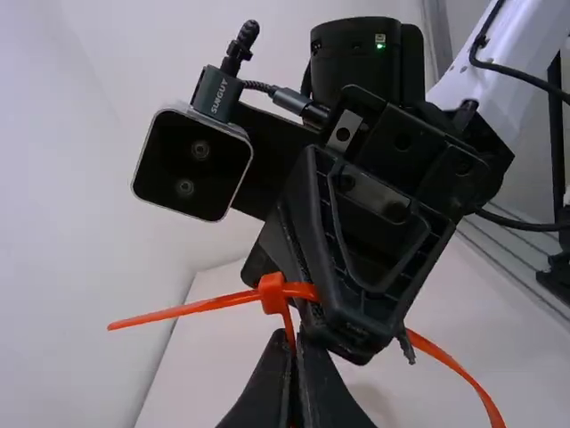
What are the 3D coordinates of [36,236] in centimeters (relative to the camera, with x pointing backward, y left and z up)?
(-51.7, 38.5, -2.9)

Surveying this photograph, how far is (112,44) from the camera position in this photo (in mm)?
787

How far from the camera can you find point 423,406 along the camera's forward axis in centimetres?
43.9

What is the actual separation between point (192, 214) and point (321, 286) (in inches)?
3.55

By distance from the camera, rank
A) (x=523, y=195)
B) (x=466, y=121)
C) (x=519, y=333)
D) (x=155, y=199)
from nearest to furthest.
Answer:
(x=155, y=199) < (x=466, y=121) < (x=519, y=333) < (x=523, y=195)

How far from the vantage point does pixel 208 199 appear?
15.4 centimetres

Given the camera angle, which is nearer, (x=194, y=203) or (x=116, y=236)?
(x=194, y=203)

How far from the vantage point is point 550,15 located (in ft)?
0.842

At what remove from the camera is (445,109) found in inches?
10.26

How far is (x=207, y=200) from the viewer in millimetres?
154

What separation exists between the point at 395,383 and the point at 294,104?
437 mm

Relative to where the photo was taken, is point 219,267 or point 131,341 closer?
point 131,341

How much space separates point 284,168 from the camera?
0.165m

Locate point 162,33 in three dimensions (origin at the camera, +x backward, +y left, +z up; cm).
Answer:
(-78.5, 29.6, 41.8)

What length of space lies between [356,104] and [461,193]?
5.7 cm

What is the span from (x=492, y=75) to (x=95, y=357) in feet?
2.101

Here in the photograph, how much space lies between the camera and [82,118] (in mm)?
729
